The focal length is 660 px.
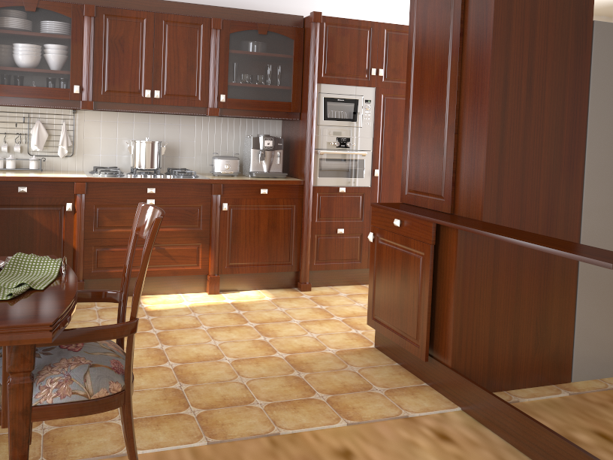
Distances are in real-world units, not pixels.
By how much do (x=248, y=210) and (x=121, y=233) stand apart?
2.90 feet

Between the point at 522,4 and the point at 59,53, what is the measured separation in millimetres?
2949

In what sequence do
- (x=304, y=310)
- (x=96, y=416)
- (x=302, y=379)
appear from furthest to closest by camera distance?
(x=304, y=310)
(x=302, y=379)
(x=96, y=416)

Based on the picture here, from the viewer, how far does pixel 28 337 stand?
136cm

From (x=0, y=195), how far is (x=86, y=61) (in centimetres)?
101

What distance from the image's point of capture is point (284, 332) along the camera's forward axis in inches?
155

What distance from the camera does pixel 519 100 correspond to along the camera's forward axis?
2.95 meters

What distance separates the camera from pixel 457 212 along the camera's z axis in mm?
3162

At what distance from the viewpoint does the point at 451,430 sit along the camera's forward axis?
2.75m

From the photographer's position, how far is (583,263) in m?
3.22

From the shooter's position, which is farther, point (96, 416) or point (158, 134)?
point (158, 134)

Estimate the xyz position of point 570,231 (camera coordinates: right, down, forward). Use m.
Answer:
(1.26, 0.01, 3.16)

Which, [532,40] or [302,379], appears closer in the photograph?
[532,40]

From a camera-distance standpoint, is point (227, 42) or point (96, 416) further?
point (227, 42)

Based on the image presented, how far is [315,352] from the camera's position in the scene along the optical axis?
11.8 feet

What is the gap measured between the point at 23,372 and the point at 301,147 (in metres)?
3.68

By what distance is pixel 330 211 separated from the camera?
5007mm

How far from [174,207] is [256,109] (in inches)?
36.5

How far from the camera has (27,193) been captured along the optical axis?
4.25 metres

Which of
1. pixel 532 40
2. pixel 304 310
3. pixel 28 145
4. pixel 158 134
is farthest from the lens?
pixel 158 134

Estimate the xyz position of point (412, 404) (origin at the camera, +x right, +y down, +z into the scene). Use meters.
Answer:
(0.46, 0.75, 2.96)

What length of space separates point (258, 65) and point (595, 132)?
2496 mm

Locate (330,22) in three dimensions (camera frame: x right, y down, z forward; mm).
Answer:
(174, -1525, 4783)
